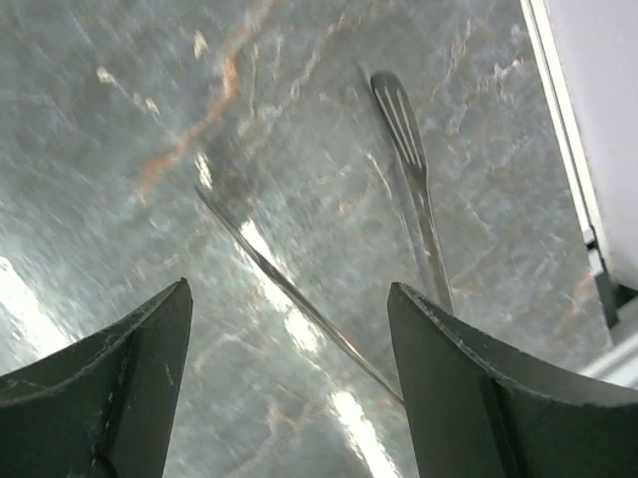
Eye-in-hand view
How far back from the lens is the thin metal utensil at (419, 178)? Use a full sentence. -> From where the picture was taken, the thin metal utensil at (419, 178) is about 0.288 m away.
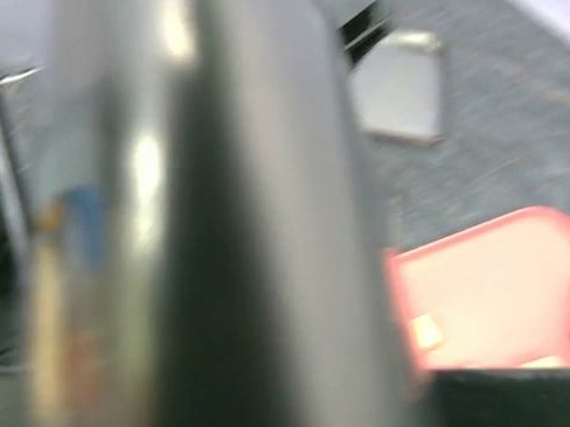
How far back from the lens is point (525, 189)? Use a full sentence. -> From where the picture was taken, point (525, 189) is about 0.481 m away.
